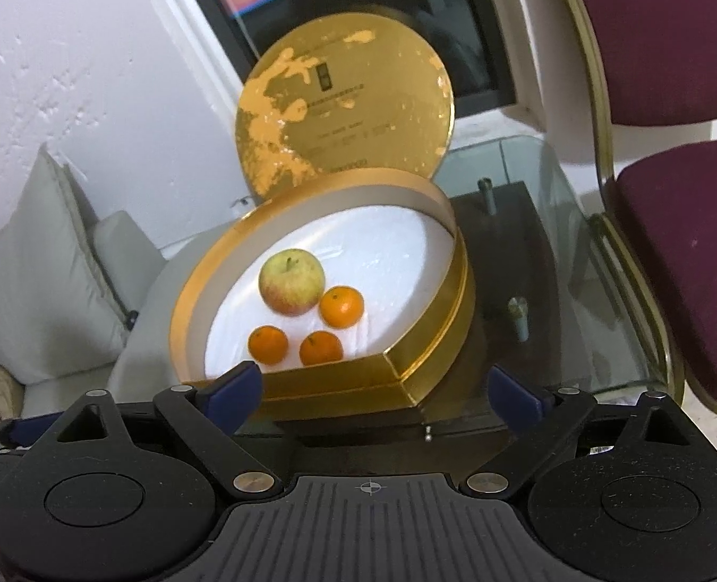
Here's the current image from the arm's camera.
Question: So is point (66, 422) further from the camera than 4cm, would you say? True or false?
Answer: true

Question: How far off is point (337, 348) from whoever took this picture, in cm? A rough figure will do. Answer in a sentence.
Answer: Point (337, 348) has a depth from the camera of 38cm.

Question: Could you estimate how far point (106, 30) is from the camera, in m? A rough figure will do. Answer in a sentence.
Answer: Point (106, 30) is at a depth of 0.48m.

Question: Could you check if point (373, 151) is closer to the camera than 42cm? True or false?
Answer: false

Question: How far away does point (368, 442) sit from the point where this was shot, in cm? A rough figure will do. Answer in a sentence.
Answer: From the viewpoint of this photo, point (368, 442) is 34cm away.

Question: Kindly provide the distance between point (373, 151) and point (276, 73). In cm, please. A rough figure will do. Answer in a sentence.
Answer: Going straight from point (373, 151) to point (276, 73) covers 23cm.

